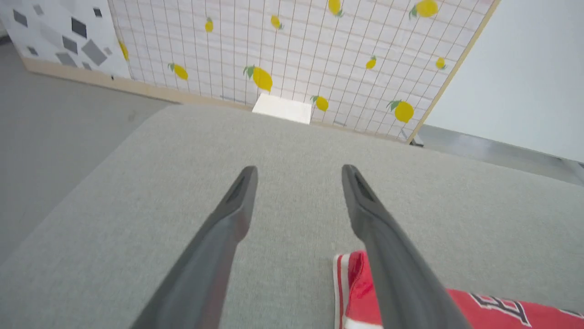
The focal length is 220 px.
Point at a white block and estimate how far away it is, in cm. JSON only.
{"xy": [284, 108], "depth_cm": 89.0}
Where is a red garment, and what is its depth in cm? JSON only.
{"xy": [491, 312], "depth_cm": 20.9}
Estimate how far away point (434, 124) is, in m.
1.14
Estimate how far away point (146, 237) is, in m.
0.23
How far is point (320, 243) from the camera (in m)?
0.25
